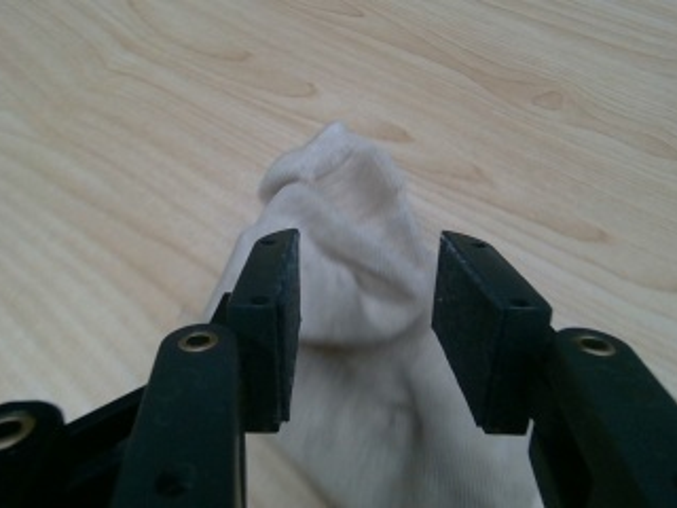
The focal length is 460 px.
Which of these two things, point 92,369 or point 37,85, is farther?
point 37,85

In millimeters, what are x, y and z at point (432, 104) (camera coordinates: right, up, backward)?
(41, 66, -203)

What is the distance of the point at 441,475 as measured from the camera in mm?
104

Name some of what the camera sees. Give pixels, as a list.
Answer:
- crumpled beige sock (350, 255)

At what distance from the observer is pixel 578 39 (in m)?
0.227

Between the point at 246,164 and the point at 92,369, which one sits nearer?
the point at 92,369

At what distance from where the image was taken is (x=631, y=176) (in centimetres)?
18.3

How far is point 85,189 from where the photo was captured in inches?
6.99

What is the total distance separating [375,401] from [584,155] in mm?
135

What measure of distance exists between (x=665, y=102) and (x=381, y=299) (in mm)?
173

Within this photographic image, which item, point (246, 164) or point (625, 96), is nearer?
point (246, 164)

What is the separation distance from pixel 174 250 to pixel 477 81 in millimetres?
153

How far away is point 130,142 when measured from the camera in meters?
0.190

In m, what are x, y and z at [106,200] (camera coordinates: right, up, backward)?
(-0.090, 0.021, -0.175)

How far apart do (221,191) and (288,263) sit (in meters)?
0.100

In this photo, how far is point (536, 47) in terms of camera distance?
22.4cm

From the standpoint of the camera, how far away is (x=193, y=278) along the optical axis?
15.8 centimetres

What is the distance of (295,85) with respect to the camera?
209mm
